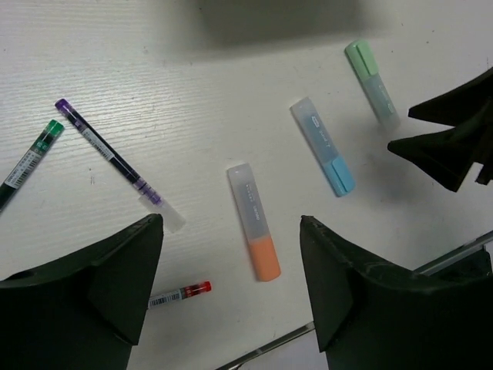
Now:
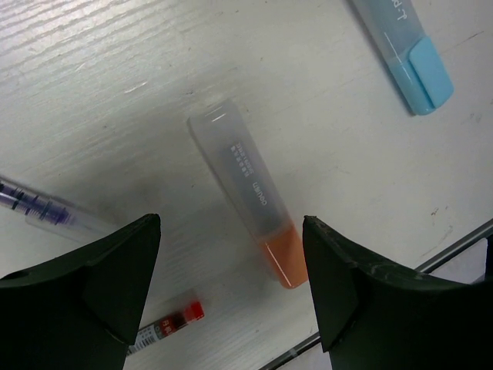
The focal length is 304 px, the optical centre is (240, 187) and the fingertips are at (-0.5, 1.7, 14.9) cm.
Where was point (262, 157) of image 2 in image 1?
[259, 196]
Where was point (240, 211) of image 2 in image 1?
[243, 222]
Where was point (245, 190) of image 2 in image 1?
[249, 208]
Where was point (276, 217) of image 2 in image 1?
[263, 229]
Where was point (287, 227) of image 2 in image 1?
[267, 237]
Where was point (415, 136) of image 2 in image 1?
[339, 208]
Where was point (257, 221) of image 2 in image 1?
[252, 229]
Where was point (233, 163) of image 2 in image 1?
[246, 193]
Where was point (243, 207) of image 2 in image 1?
[245, 219]
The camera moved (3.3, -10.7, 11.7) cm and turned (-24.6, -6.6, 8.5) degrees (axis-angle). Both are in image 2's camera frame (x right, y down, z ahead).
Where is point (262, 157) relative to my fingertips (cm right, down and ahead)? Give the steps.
Same point in image 1: (259, 196)
Lens distortion: small
With the camera's turn undone = (259, 196) rotated by (24.6, 6.6, -8.5) degrees = (289, 52)
Disparity in y = 52 - 157 = -105 px
Pixels from centre = 52 - 187 = -135 px
Depth = (focal length × move down - pixels from centre × move ahead) / disparity = (304 × (-10.7) - (-135) × 11.7) / (-105) = (-3252.8 - (-1579.5)) / (-105) = -1673.3 / (-105) = 15.9 cm
Right of the camera = (x - centre x) × depth / focal length = (262 - 240) × 15.9 / 304 = 1.2 cm
Down from the camera = (y - centre y) × depth / focal length = (157 - 187) × 15.9 / 304 = -1.6 cm
From the fingertips = (right, down, depth) - fingertips = (1.2, -1.6, 15.9) - (-0.5, 1.7, 14.9) = (1.7, -3.3, 1.0) cm
Between the fingers? no
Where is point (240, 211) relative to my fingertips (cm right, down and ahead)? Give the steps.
Same point in image 1: (243, 222)
Lens distortion: small
With the camera's turn undone = (243, 222) rotated by (24.6, 6.6, -8.5) degrees = (275, 84)
Disparity in y = 84 - 211 = -127 px
Pixels from centre = 84 - 187 = -103 px
Depth = (focal length × move down - pixels from centre × move ahead) / disparity = (304 × (-10.7) - (-103) × 11.7) / (-127) = (-3252.8 - (-1205.1)) / (-127) = -2047.7 / (-127) = 16.1 cm
Right of the camera = (x - centre x) × depth / focal length = (240 - 240) × 16.1 / 304 = 0.0 cm
Down from the camera = (y - centre y) × depth / focal length = (211 - 187) × 16.1 / 304 = 1.3 cm
From the fingertips = (right, down, depth) - fingertips = (0.0, 1.3, 16.1) - (-0.5, 1.7, 14.9) = (0.5, -0.4, 1.2) cm
Between the fingers? maybe
